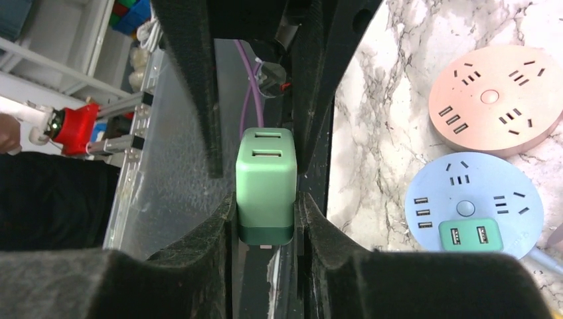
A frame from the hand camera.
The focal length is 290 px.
Input: Robot, how far are your fingertips from the green plug at (470, 235)?
(A) 11.4cm (B) 16.9cm (C) 25.0cm (D) 7.7cm
Output: (B)
